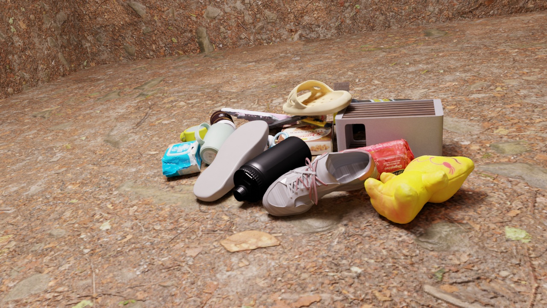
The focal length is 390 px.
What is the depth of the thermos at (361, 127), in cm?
106.7
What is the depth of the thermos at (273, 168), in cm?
86.4
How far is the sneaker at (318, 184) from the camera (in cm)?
74.4
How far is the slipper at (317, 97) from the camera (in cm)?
101.9
